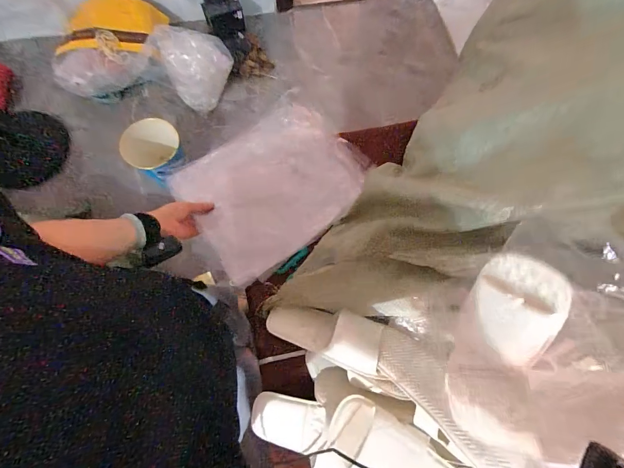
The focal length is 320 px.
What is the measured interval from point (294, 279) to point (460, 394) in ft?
1.13

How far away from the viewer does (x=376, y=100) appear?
2234mm

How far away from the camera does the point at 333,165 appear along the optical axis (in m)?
0.73

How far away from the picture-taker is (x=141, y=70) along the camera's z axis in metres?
1.52

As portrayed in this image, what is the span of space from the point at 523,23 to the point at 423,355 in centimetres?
62.5

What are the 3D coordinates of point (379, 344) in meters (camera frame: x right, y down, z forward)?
(0.124, 0.202, 0.585)

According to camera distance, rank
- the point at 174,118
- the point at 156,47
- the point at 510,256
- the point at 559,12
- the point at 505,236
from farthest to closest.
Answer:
1. the point at 174,118
2. the point at 156,47
3. the point at 559,12
4. the point at 505,236
5. the point at 510,256

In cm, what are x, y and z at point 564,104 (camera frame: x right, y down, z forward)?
(39.2, -20.1, 49.3)

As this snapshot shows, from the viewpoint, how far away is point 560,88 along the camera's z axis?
504mm

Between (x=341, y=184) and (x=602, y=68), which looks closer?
(x=602, y=68)

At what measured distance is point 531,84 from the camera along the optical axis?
0.53 metres

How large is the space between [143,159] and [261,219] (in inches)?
49.36

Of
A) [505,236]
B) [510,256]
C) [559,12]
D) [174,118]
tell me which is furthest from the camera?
[174,118]

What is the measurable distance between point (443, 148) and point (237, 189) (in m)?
0.44

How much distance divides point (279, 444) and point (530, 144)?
26.59 inches

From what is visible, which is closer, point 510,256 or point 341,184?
point 510,256

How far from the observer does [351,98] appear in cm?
224.7

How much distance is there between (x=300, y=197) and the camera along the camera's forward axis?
2.395 feet

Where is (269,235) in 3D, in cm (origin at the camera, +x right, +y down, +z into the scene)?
(-9.5, 0.4, 70.8)

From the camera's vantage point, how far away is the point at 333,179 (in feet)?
2.37

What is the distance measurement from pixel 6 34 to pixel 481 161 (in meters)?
2.47

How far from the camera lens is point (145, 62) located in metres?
1.48
